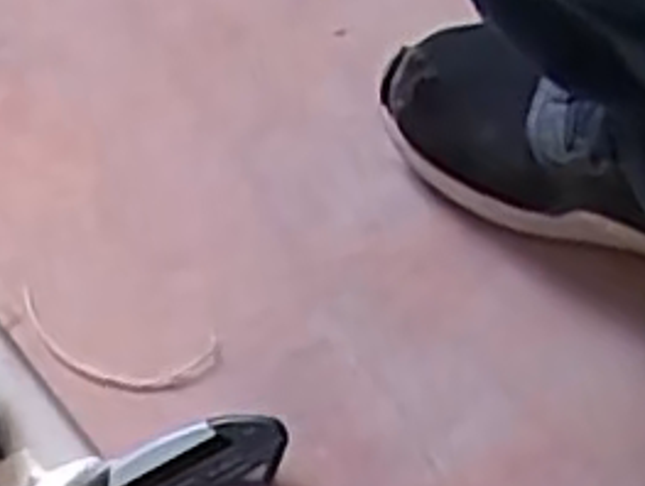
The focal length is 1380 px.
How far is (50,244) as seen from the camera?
705mm

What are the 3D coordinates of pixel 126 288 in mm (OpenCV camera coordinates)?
(-100, 23, 699)

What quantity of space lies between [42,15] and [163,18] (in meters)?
0.072

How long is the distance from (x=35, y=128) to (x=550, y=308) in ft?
0.943

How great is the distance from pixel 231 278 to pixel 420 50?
0.151 meters

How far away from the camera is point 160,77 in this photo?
29.70 inches

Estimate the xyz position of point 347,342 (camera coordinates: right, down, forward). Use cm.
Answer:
(1.2, 5.0, 69.1)

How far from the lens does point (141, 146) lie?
73.6 cm

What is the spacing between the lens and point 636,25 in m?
0.515

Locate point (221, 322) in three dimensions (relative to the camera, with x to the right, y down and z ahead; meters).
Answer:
(-0.051, 0.040, 0.694)

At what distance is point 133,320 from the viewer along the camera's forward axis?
0.693 metres

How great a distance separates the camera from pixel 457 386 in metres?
0.686

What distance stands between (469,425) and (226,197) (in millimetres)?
171

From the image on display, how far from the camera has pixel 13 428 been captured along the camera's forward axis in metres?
0.677

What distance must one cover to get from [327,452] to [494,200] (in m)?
0.153

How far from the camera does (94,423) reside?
67.7 cm

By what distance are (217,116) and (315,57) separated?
63mm

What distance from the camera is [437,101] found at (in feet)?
2.282
